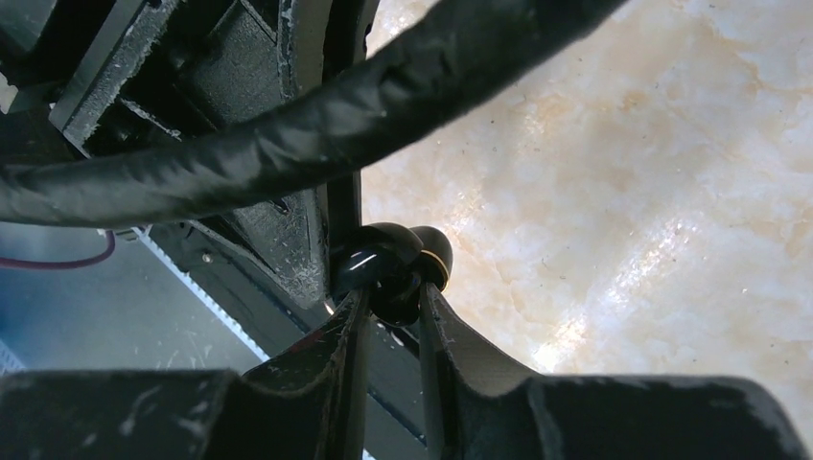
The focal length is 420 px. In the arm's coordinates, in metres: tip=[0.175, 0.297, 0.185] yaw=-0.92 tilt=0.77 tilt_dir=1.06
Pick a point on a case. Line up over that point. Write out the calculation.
Case: pixel (434, 254)
Where the gripper would land: (395, 289)
Offset right in the picture ≈ 0.012 m
Offset up in the picture ≈ 0.012 m
Picture right, in the arm's axes = (cos(yaw), sin(yaw)) = (cos(-0.92), sin(-0.92)) = (0.606, -0.796)
Picture up, in the arm's axes = (-sin(yaw), cos(yaw)) = (0.796, 0.606)
Move = offset right × picture right + offset up × picture up = 0.012 × (0.606, -0.796) + 0.012 × (0.796, 0.606) = (0.017, -0.002) m
Target = tip + move = (0.175, 0.297) + (0.017, -0.002) = (0.192, 0.295) m
Length of the move = √(0.017² + (-0.002)²) = 0.017 m
Lined up before moving (within 0.02 m)? 0.017 < 0.02, so yes
